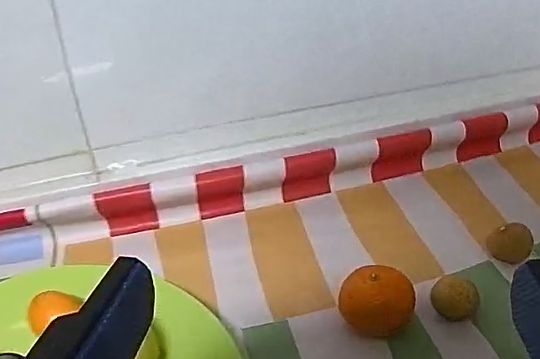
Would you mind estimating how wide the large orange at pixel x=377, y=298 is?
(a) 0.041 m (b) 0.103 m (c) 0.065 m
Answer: a
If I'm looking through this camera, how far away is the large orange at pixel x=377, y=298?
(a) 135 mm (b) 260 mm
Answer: b
